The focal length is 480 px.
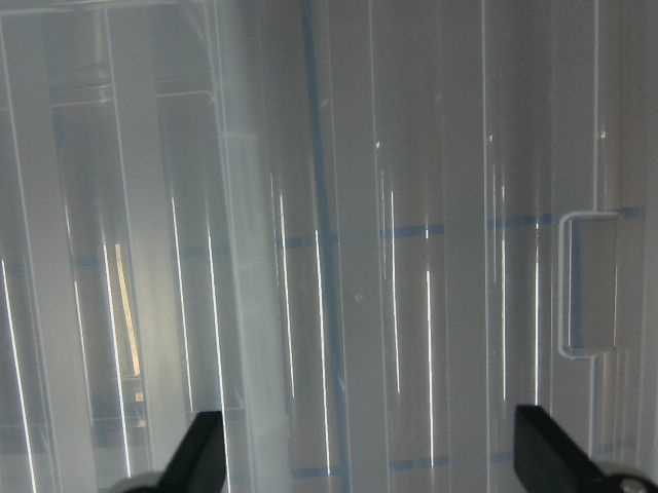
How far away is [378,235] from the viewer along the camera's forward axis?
46.2 centimetres

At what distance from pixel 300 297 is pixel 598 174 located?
310mm

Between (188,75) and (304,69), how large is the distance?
0.107m

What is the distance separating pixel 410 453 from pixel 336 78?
1.245 feet

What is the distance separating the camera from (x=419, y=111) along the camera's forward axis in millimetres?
448

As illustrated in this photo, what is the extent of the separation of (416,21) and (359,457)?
430 mm

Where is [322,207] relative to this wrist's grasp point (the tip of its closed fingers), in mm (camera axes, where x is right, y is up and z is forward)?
(-20, 95, 298)

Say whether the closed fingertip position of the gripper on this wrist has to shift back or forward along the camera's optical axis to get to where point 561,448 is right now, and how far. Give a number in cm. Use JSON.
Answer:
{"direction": "back", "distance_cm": 4.2}

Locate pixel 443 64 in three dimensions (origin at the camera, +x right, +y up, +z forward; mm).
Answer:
(104, 169, 443)

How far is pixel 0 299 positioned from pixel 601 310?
1.939ft

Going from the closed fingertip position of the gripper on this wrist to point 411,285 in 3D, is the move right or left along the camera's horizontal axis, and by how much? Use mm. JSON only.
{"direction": "right", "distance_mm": 67}

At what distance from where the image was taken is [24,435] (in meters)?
0.483

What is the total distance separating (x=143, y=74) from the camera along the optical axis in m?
0.441

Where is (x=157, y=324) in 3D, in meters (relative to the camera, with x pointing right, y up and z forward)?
(-0.170, -0.076, 0.470)

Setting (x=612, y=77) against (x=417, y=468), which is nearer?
(x=612, y=77)

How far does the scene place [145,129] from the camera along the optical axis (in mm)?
447

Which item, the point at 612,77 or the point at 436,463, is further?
the point at 436,463

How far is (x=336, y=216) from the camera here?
459mm

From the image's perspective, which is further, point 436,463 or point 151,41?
point 436,463

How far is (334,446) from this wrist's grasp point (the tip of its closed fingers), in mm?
360

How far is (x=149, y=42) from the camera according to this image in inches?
17.21

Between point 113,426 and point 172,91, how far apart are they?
337 millimetres

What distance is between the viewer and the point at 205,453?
124mm

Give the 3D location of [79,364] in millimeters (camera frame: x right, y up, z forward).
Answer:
(-250, -117, 474)

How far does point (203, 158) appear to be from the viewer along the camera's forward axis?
0.451m
